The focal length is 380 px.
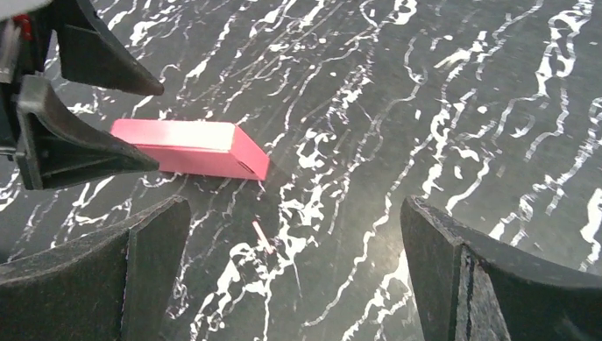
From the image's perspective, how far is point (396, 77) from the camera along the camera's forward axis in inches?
15.22

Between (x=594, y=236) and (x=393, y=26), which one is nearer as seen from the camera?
(x=594, y=236)

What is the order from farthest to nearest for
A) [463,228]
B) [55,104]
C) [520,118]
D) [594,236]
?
[520,118], [594,236], [55,104], [463,228]

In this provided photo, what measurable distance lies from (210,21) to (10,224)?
0.34 metres

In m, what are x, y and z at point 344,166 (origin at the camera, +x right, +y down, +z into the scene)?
(0.043, -0.004, 0.368)

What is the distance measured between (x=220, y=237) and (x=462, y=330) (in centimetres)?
31.1

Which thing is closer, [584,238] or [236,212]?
[584,238]

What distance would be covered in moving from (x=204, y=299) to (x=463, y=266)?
31.6cm

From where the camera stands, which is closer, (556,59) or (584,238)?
(584,238)

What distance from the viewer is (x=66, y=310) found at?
0.247 ft

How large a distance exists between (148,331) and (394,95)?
32.6 centimetres

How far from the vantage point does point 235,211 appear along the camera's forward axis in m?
0.38

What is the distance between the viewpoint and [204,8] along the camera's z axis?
19.50 inches

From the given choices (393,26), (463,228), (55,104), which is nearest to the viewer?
(463,228)

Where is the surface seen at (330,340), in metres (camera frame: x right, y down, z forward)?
(0.025, 0.141, 0.319)

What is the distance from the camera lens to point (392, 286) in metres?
0.32

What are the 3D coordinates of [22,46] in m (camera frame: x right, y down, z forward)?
(-0.162, -0.073, 0.222)

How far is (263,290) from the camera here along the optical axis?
34.8 cm

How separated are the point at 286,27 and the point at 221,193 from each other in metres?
0.21

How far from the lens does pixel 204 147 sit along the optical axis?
32.0 centimetres

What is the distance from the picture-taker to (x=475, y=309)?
0.08m

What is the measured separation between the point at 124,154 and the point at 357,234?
0.20 metres

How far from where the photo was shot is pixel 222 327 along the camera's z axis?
34.6cm
